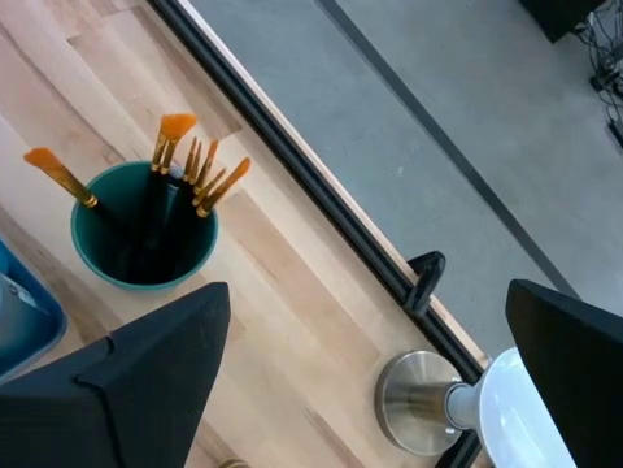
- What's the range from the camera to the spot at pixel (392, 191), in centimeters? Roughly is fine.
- Close to 158 cm.
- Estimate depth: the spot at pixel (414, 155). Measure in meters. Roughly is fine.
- It's about 1.67 m away.
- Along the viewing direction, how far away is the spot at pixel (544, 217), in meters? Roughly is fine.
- The camera is 1.83 m from the spot at pixel (544, 217).
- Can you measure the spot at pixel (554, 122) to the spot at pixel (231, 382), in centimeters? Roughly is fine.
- ~224 cm
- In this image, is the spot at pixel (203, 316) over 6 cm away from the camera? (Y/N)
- Y.
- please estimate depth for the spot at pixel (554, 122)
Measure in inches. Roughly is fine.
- About 81 in.
